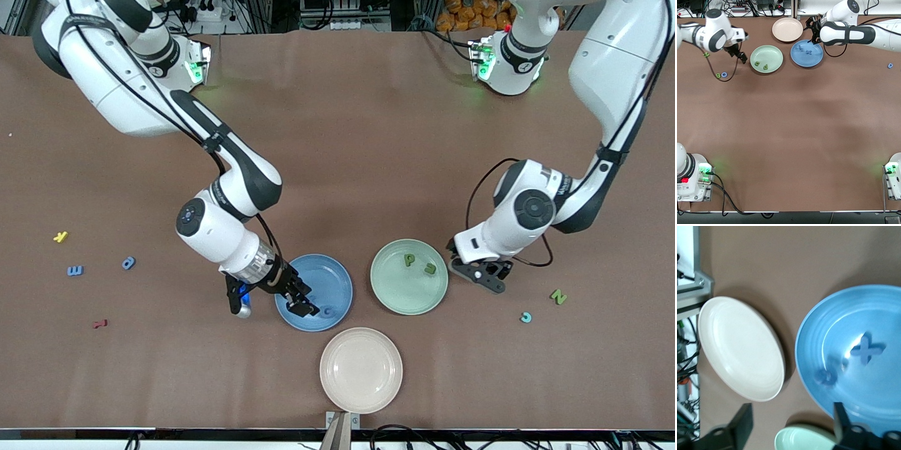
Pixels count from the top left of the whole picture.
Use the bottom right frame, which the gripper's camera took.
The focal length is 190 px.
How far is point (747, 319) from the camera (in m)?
0.306
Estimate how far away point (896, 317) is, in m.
0.190
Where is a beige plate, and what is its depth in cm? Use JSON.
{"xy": [741, 349], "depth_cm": 34.7}
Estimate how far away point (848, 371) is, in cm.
24.8
